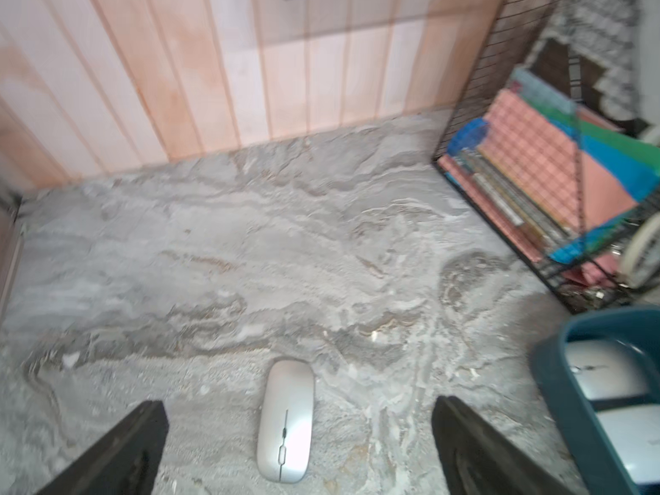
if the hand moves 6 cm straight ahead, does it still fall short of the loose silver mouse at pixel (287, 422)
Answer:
Yes.
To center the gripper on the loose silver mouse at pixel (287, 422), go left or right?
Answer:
Left.
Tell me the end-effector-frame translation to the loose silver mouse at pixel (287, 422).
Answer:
Left by 1.3 cm; down by 20.0 cm; forward by 12.6 cm.
